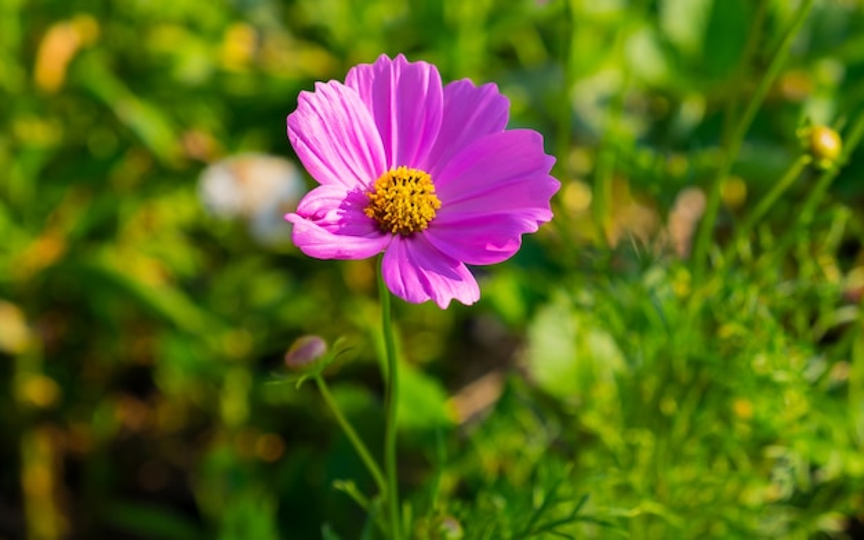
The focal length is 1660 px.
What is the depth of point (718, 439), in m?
0.519
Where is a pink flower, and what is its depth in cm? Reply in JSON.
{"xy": [416, 177], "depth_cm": 41.1}
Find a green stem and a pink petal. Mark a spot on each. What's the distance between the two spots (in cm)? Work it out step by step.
Green stem: pixel (352, 435), depth ≈ 40.3 cm
Pink petal: pixel (493, 198), depth ≈ 40.9 cm
Difference across the image ≈ 6.7 cm
Depth difference = 40.9 - 40.3 = 0.6 cm
Total distance = √(difference across the image² + depth difference²) = √(6.7² + 0.6²) = 6.7 cm
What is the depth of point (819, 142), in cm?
43.6
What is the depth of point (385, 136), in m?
0.421
